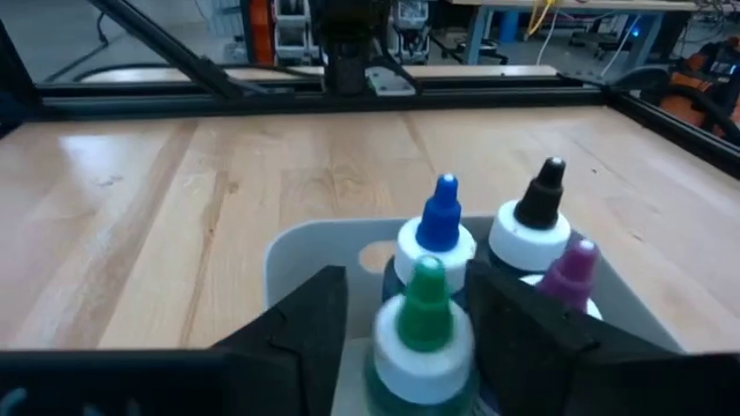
Input: If the purple-tipped bottle @ x=567, y=283 is dragged toward the blue-topped bottle @ x=433, y=235, which side of the purple-tipped bottle @ x=567, y=283 trails, left or right?
A: right
B: left
Output: A
Input: If you stuck a marker halfway between the blue-topped bottle @ x=433, y=235 and the purple-tipped bottle @ x=567, y=283, which side of the marker would the purple-tipped bottle @ x=567, y=283 be on, left or right?
A: right
B: left
Output: A
